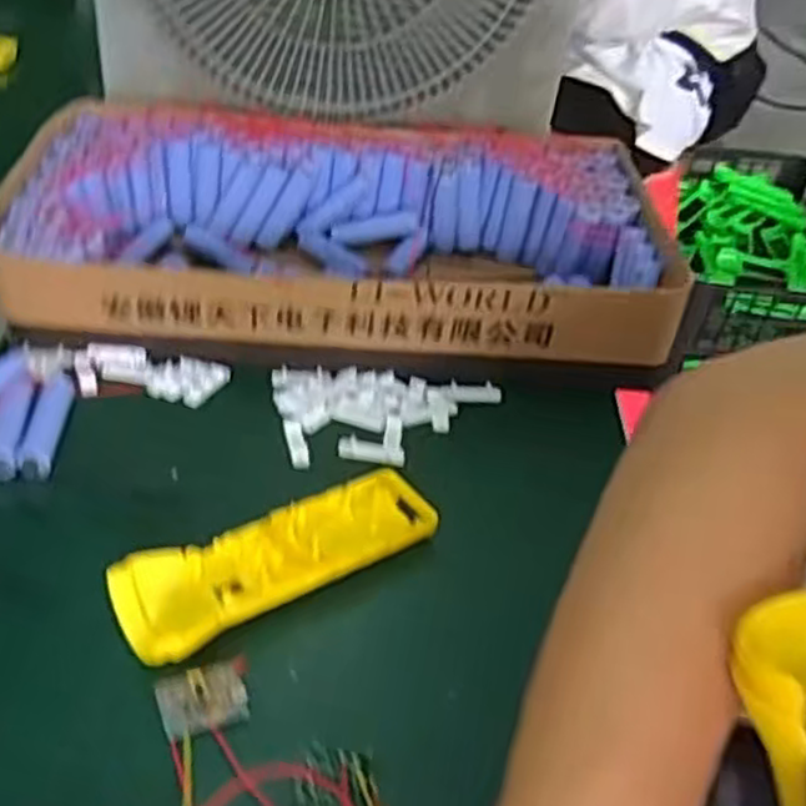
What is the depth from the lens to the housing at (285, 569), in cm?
45.2
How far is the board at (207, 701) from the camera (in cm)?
39.7
